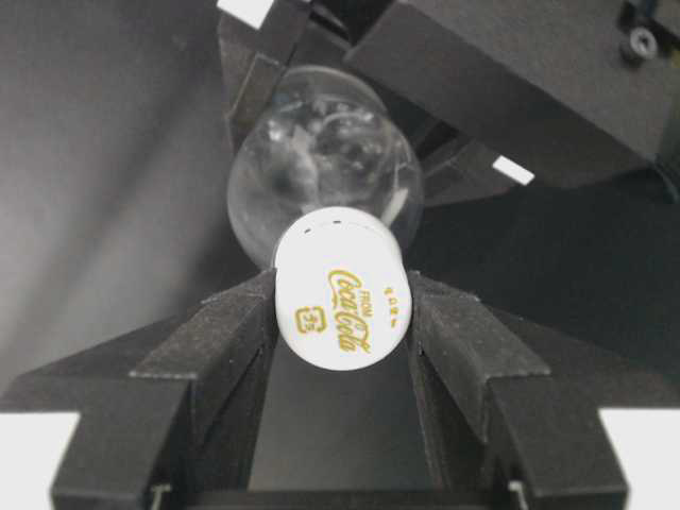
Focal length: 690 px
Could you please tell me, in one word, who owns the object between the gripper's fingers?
Unknown

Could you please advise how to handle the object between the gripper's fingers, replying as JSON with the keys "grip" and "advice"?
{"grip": "gentle", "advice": "Hold it steadily and avoid squeezing the clear body too hard."}

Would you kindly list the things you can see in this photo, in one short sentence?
I can see a clear bottle with a white Coca-Cola cap, black gripper fingers and a dark surface.

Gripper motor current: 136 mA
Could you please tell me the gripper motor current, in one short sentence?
The gripper motor current is 136 mA.

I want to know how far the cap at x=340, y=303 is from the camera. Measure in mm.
142 mm

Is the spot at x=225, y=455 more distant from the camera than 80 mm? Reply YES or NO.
YES

